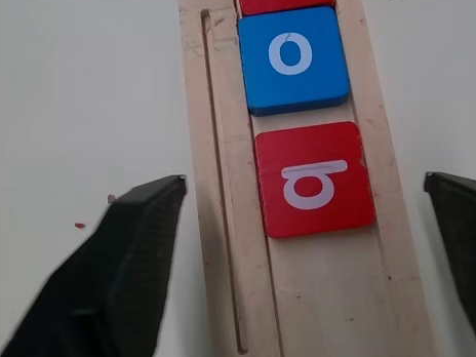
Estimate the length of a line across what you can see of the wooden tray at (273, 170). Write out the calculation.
Real size ~ 6.2 cm
Opposite edges: (195, 185), (392, 149)
Size in pixels = sqrt((392 - 195)**2 + (185 - 149)**2) = 200 px
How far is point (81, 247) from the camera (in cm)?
6.6
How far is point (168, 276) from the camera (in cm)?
8.7
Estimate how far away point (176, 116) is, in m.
0.14
